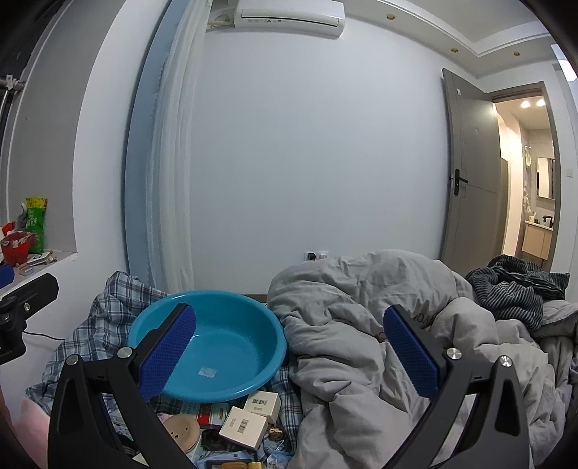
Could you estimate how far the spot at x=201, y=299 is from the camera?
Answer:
In camera coordinates, the spot at x=201, y=299 has a depth of 55.7cm.
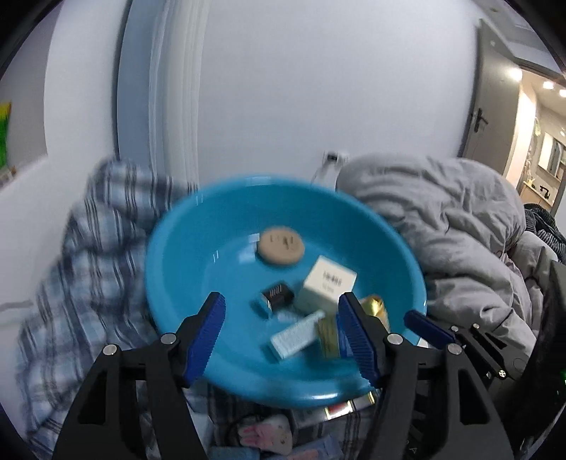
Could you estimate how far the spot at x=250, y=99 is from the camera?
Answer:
In camera coordinates, the spot at x=250, y=99 has a depth of 102.2cm.
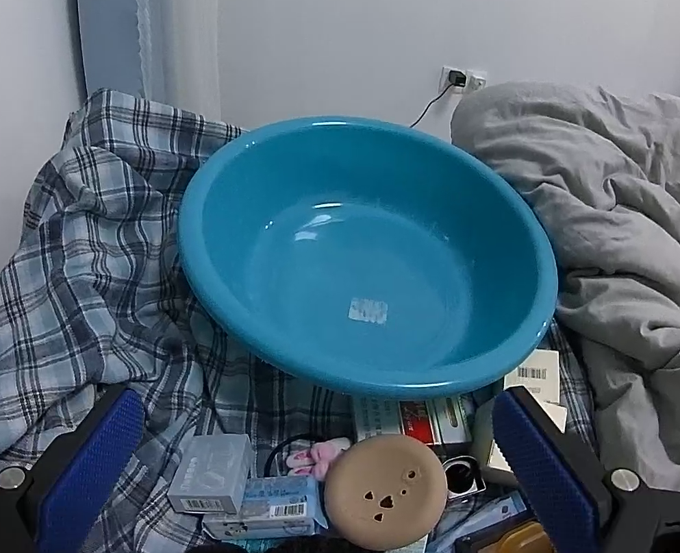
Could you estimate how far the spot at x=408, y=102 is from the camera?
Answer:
In camera coordinates, the spot at x=408, y=102 has a depth of 136.5cm.
